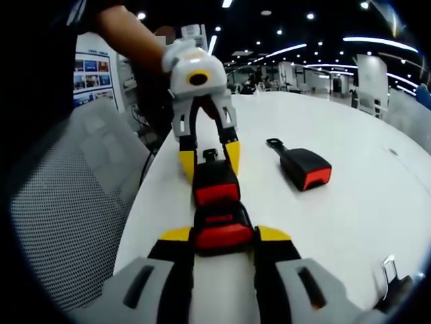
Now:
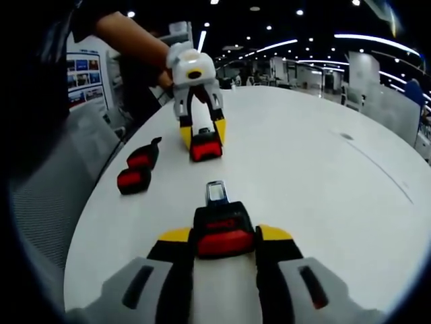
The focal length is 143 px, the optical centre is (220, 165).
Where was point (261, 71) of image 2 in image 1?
[271, 76]
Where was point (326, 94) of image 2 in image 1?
[335, 98]
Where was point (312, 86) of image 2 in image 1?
[320, 90]
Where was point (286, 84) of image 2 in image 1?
[297, 89]
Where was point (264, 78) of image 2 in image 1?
[275, 84]
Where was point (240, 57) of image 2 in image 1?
[249, 63]
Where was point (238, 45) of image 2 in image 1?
[247, 50]
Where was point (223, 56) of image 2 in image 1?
[233, 61]
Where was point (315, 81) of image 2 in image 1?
[323, 85]
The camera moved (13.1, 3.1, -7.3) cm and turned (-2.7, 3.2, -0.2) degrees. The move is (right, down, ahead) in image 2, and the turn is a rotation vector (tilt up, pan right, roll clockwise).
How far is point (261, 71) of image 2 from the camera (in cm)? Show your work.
In image 1: (271, 76)
Lens distortion: too large to triangulate
Estimated depth: about 472.9 cm
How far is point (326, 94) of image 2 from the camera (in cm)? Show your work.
In image 1: (335, 98)
Lens distortion: too large to triangulate
Estimated depth: about 375.3 cm
